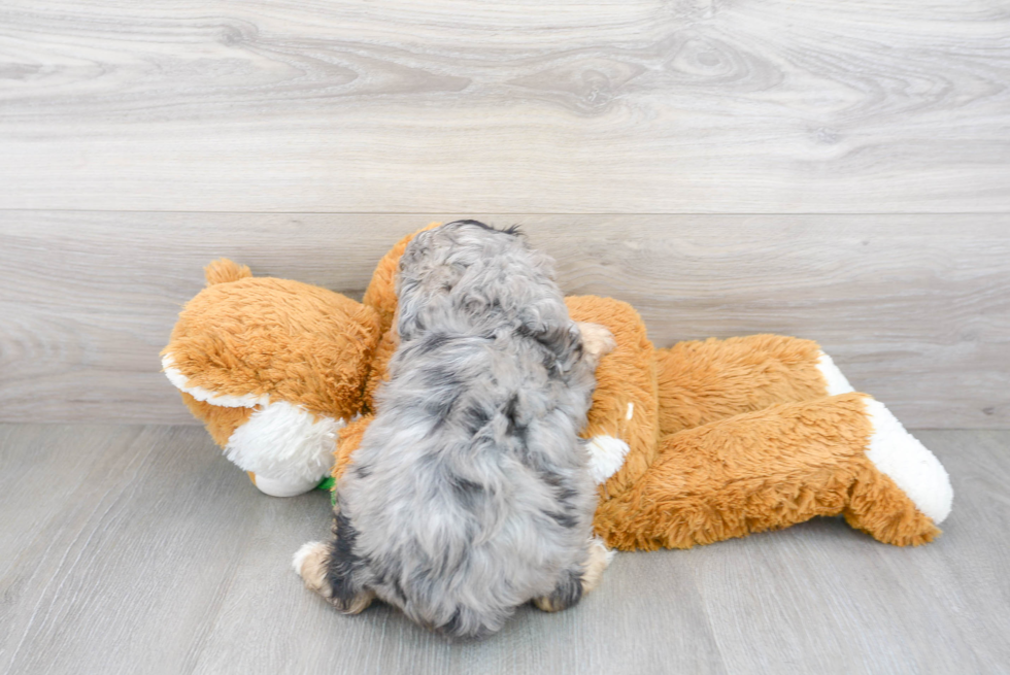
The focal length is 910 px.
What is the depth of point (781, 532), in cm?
69.0
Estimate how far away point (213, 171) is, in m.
0.73
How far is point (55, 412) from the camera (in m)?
0.84
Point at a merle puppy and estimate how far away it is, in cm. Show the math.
Location: (471, 446)
Opposite edges: (440, 632), (508, 230)
Apparent span = √((508 - 440)² + (632 - 230)²) = 408 px
Actual span ≈ 26.0 cm
Distance from the camera = focal length × actual span / apparent span = 910 × 26.0 / 408 = 58.0 cm
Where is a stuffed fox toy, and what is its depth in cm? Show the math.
Location: (638, 428)
Opposite edges: (162, 353), (947, 477)
Apparent span = √((947 - 162)² + (477 - 353)²) = 795 px
Actual span ≈ 58.4 cm
Distance from the camera = focal length × actual span / apparent span = 910 × 58.4 / 795 = 66.8 cm
